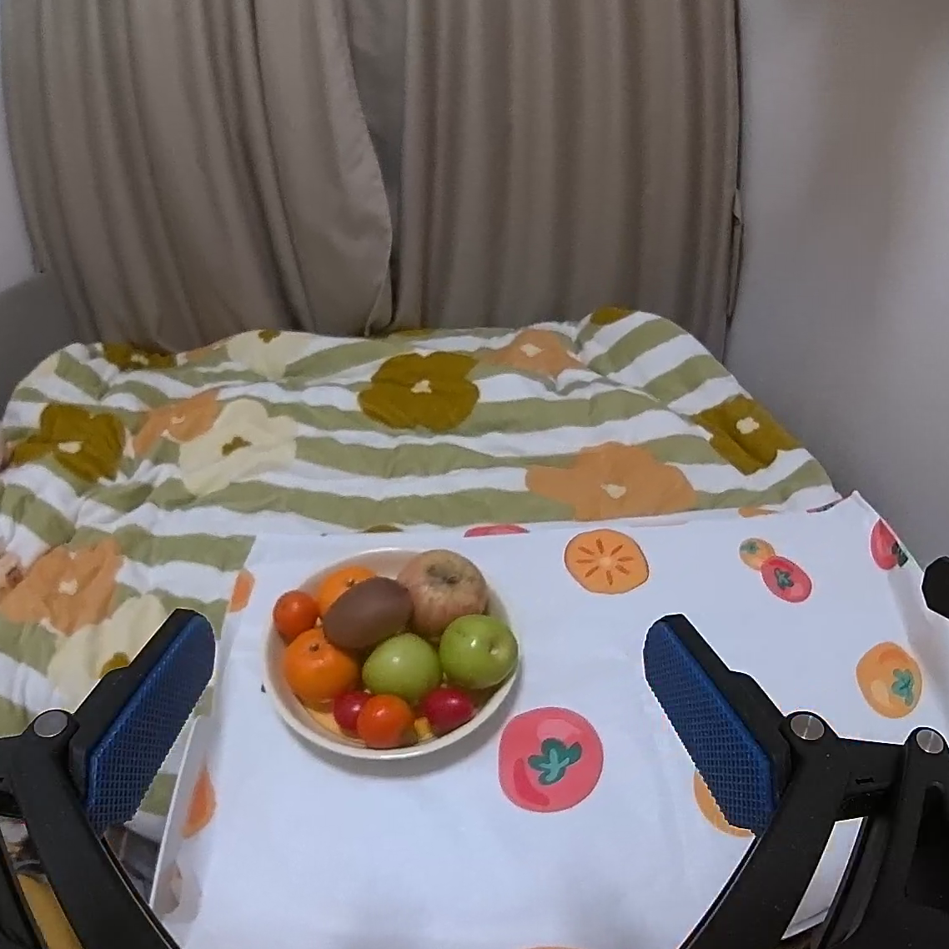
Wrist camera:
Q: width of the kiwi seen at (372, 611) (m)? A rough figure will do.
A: 0.04 m.
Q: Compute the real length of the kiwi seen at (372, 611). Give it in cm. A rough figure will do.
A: 7 cm.
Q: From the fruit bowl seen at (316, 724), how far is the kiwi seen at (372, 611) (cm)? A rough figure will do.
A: 10 cm.
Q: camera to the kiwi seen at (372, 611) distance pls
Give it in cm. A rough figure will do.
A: 34 cm.
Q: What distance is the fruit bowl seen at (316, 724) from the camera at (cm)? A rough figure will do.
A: 33 cm.
